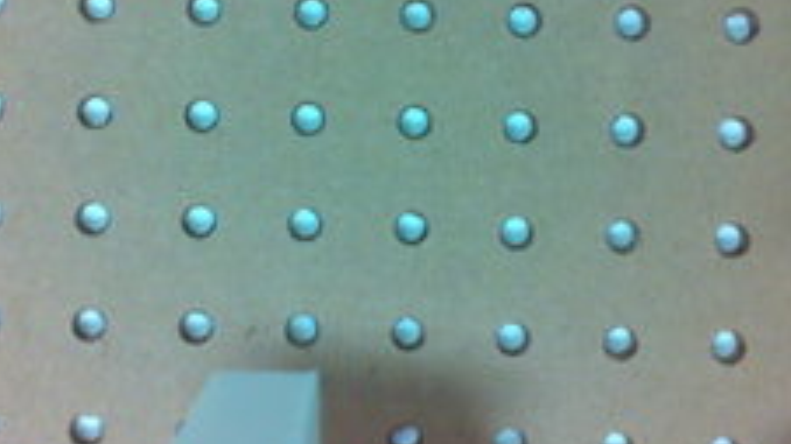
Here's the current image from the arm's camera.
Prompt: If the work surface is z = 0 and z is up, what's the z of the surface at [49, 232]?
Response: 0.0 cm

